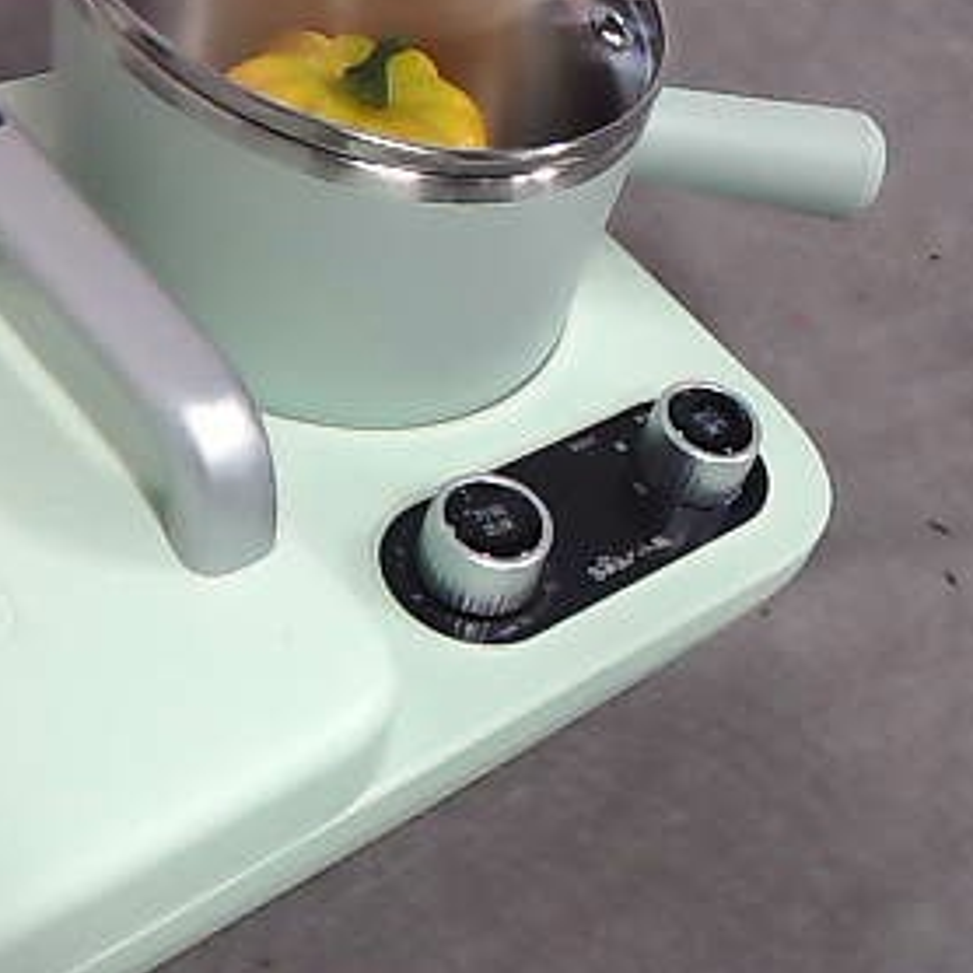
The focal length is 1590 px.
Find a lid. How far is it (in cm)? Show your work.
Pixel: (523, 5)
Opposite edges: (113, 33), (663, 33)
Apparent size = 663 - 113 = 550 px
True size ≈ 14.3 cm
Depth = focal length × true size / apparent size = 1590 × 14.3 / 550 = 41.3 cm
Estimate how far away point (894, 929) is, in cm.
46.3
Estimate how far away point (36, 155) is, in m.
0.358
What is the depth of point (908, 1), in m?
0.786
